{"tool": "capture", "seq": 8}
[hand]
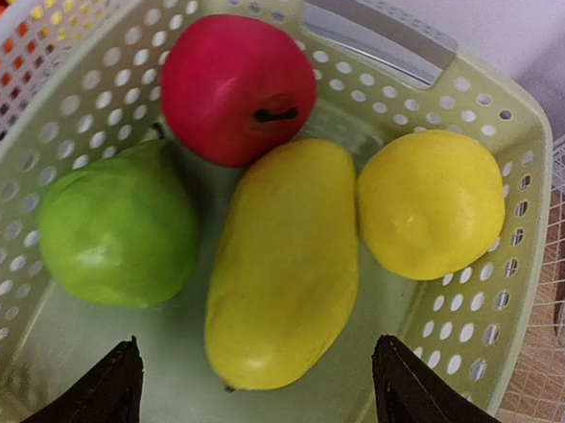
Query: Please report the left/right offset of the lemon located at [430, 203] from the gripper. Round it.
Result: right 7 cm
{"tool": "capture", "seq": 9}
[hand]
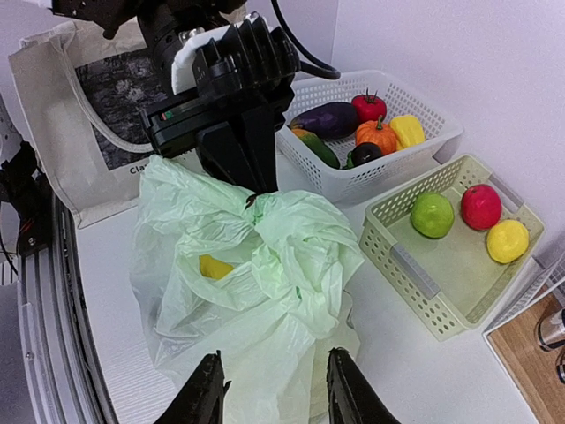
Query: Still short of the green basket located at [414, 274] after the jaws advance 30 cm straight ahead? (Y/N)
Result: N
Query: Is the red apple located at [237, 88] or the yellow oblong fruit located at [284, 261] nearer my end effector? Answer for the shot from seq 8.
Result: the yellow oblong fruit
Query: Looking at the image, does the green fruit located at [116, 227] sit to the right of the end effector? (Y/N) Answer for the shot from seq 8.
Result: N
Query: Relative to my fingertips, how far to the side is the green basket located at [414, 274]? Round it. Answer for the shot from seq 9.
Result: right 17 cm
